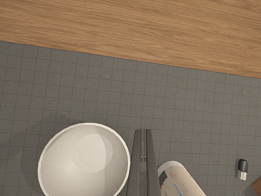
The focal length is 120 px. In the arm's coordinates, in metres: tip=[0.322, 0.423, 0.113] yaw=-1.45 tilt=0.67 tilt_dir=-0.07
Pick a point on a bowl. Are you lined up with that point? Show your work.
Bowl: at (84, 164)
Going straight down, the gripper lands at: (133, 110)
Error right in the image ≈ -0.084 m
Error up in the image ≈ -0.087 m
Image right, in the arm's axes = (cos(yaw), sin(yaw)) = (cos(-1.45), sin(-1.45)) = (0.121, -0.993)
Image up, in the arm's axes = (-sin(yaw), cos(yaw)) = (0.993, 0.121)
Move = error right × image right + error up × image up = -0.084 × (0.121, -0.993) + (-0.087) × (0.993, 0.121) = (-0.097, 0.073) m
New position = tip + move = (0.322, 0.423) + (-0.097, 0.073) = (0.225, 0.496) m
Length of the move = √((-0.097)² + 0.073²) = 0.121 m
Lined up (within 0.02 m)? 0.121 ≥ 0.02, so no
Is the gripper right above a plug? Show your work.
Plug: at (242, 168)
Going straight down, the gripper lands at: (133, 110)
Error right in the image ≈ 0.214 m
Error up in the image ≈ -0.120 m
Image right, in the arm's axes = (cos(yaw), sin(yaw)) = (cos(-1.45), sin(-1.45)) = (0.121, -0.993)
Image up, in the arm's axes = (-sin(yaw), cos(yaw)) = (0.993, 0.121)
Move = error right × image right + error up × image up = 0.214 × (0.121, -0.993) + (-0.120) × (0.993, 0.121) = (-0.093, -0.227) m
New position = tip + move = (0.322, 0.423) + (-0.093, -0.227) = (0.229, 0.196) m
Length of the move = √((-0.093)² + (-0.227)²) = 0.245 m
Lined up (within 0.02 m)? 0.245 ≥ 0.02, so no
